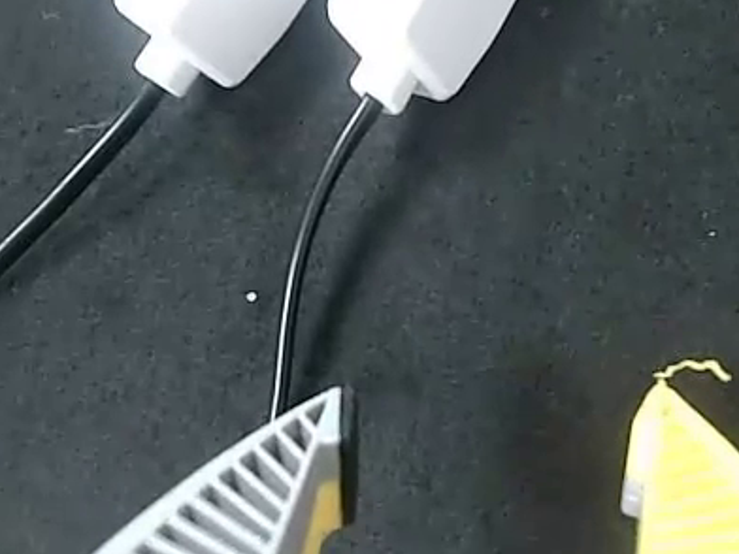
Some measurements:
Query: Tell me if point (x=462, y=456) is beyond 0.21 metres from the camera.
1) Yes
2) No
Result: 2) No
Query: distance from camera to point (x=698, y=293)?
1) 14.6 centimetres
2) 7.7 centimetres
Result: 1) 14.6 centimetres
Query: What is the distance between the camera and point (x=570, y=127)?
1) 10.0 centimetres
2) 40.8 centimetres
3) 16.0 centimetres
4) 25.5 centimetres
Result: 3) 16.0 centimetres
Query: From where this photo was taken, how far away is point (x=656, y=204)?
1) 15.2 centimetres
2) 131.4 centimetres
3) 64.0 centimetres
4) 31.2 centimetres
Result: 1) 15.2 centimetres
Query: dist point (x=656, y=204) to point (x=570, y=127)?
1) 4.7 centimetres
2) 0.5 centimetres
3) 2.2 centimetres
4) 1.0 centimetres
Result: 3) 2.2 centimetres
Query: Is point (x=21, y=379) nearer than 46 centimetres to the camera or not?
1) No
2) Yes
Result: 2) Yes
